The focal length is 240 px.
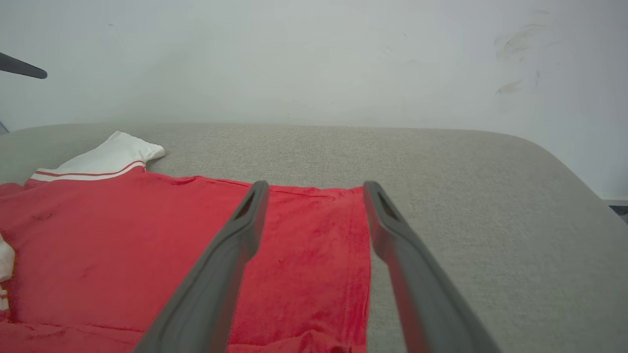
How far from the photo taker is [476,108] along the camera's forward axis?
52.1 cm

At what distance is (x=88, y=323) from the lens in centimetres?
17.5

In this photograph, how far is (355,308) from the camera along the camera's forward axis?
0.590 feet

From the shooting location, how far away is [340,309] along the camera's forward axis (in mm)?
179

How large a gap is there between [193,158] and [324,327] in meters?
0.285

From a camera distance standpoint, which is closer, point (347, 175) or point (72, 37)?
point (347, 175)

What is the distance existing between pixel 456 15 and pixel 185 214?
0.550 meters

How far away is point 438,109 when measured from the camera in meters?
0.535

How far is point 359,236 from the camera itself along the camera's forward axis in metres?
0.225

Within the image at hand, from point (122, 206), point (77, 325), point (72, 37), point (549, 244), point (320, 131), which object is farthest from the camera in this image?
point (72, 37)

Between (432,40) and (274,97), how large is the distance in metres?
0.349

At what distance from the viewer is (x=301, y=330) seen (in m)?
0.168

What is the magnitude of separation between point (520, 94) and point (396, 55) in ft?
0.916

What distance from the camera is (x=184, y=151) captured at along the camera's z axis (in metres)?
0.364

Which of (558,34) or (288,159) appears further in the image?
(558,34)

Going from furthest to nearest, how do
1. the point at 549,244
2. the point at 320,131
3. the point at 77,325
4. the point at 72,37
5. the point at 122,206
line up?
1. the point at 72,37
2. the point at 320,131
3. the point at 122,206
4. the point at 549,244
5. the point at 77,325

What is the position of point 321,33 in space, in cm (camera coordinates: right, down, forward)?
(1.7, -28.2, 47.7)

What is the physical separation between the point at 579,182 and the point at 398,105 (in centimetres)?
33.4

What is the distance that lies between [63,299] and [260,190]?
23.2cm

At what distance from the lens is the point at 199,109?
614mm

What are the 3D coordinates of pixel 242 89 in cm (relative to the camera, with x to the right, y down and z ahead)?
(-16.7, -20.1, 56.7)

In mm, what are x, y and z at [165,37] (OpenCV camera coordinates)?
(-325, -302, 519)
